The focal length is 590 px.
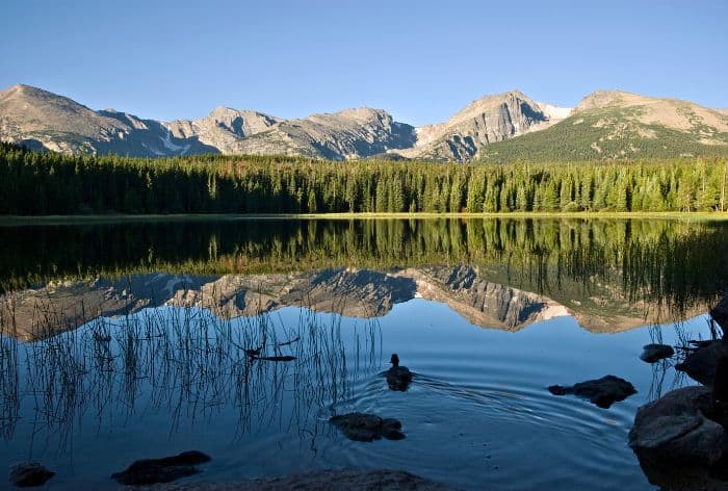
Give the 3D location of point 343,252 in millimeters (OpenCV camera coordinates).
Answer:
(-1699, 566, 49719)

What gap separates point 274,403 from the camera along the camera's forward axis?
1359 cm

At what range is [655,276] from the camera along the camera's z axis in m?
29.6

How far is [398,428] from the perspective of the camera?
1189cm

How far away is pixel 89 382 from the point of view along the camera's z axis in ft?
49.3

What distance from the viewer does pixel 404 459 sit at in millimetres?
10477

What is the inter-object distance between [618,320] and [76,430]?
18.4 metres

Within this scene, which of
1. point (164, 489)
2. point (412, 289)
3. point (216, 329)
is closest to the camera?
point (164, 489)

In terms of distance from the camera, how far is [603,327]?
21531mm

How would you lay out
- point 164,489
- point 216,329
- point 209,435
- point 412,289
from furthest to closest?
point 412,289, point 216,329, point 209,435, point 164,489

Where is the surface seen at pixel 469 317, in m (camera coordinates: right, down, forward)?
(4.24, 2.90, 23.84)

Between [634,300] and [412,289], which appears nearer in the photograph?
[634,300]

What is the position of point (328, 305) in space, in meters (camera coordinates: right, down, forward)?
(-1.60, 2.66, 26.44)

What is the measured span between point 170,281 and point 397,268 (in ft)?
48.1

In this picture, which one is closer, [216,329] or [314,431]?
[314,431]

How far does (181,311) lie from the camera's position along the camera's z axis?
24.1 meters

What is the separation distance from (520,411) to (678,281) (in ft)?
60.8

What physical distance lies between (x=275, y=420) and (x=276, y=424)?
0.23 meters

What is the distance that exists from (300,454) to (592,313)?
53.9 ft

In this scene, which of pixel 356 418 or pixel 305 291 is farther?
pixel 305 291

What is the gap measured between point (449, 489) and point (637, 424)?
467cm

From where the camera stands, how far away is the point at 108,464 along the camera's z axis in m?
10.4

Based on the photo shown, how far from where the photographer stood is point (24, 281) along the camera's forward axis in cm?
3156
